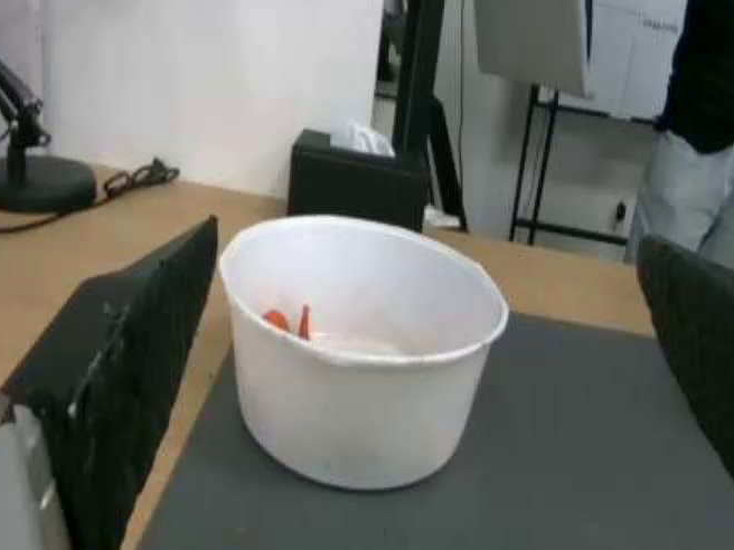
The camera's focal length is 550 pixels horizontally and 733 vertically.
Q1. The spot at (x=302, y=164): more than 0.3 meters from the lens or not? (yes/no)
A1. Yes

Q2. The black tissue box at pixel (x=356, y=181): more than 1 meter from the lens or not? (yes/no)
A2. No

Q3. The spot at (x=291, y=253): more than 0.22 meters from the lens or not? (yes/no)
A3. Yes

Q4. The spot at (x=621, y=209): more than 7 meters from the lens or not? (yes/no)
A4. No

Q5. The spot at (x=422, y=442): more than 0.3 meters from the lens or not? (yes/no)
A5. Yes

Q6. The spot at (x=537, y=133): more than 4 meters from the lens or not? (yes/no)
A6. No

